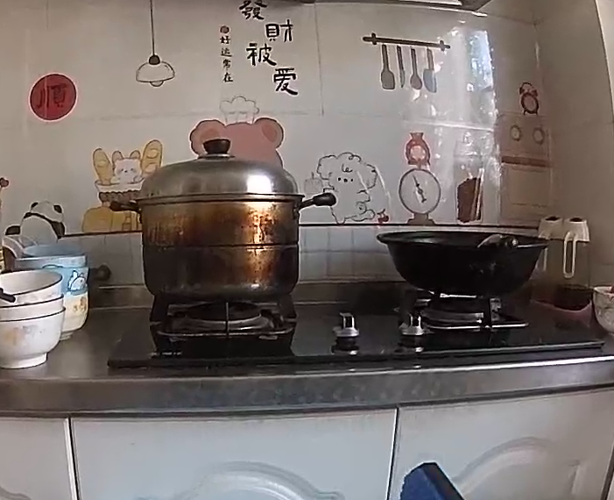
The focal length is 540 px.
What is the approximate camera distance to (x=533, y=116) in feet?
4.118

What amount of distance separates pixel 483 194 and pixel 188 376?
901 mm

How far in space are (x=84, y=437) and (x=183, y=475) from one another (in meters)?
0.133

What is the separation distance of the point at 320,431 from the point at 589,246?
2.733ft

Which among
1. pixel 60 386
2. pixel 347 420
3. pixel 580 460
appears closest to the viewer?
pixel 60 386

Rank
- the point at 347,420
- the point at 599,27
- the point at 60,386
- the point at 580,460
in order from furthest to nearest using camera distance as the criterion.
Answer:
the point at 599,27 → the point at 580,460 → the point at 347,420 → the point at 60,386

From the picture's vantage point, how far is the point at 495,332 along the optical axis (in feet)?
2.700

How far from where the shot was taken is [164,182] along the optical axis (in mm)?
765

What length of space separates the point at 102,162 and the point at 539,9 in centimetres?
114.9

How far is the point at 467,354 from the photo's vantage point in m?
0.688

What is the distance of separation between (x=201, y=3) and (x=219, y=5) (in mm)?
39

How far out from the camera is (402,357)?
665 millimetres

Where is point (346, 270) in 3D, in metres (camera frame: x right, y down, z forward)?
(0.087, 0.044, 1.179)

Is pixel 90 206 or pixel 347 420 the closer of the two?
pixel 347 420

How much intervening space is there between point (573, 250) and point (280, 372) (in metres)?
0.751

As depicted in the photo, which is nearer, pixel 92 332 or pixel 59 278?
pixel 59 278

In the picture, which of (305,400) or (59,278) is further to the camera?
(59,278)

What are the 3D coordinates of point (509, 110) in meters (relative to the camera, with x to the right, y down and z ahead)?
(0.512, -0.348, 1.241)

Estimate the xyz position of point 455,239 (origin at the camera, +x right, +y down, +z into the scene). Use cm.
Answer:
(25.5, -2.3, 89.2)

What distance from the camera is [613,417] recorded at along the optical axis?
0.728 m

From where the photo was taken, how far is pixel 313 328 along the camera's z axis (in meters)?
0.830

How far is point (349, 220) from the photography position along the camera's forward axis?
1174 millimetres

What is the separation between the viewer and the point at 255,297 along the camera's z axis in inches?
30.94
